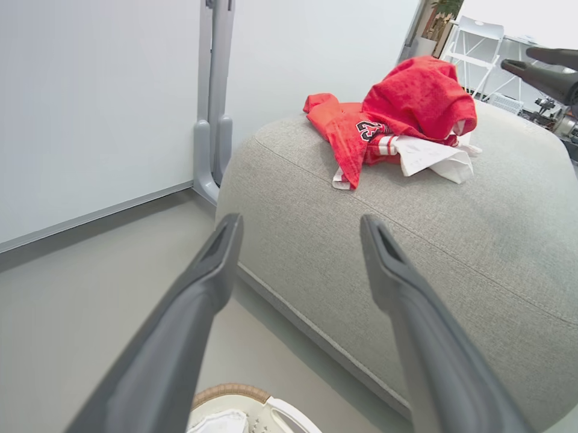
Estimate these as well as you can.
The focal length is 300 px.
Looking through the camera, the spot at pixel (75, 154) is about 20.3 in away.
Comparing the spot at pixel (124, 270) with the spot at pixel (261, 195), the object at greater depth is the spot at pixel (124, 270).
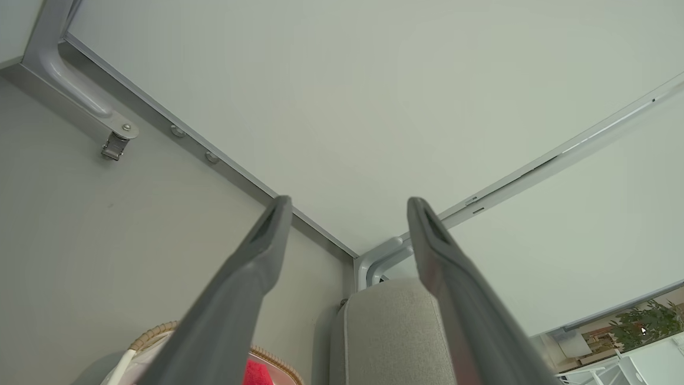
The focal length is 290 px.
Looking through the camera, the spot at pixel (132, 241) is about 20.8 in away.
Comparing the spot at pixel (631, 228) with the spot at pixel (288, 107), the object at greater depth is the spot at pixel (631, 228).
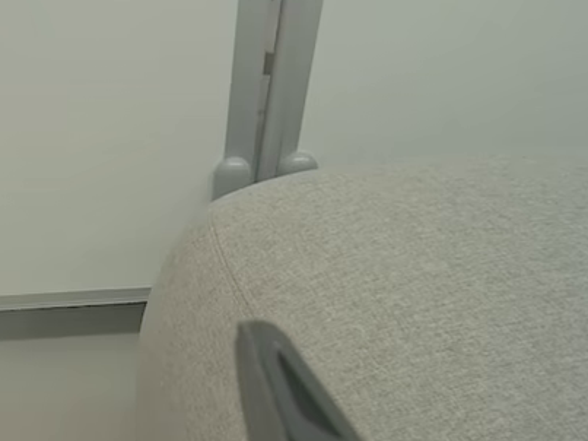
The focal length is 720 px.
Looking through the camera, the spot at pixel (419, 330) is about 14.0 in away.
Comparing the spot at pixel (566, 326) with the spot at pixel (399, 67), the object at greater depth is the spot at pixel (399, 67).
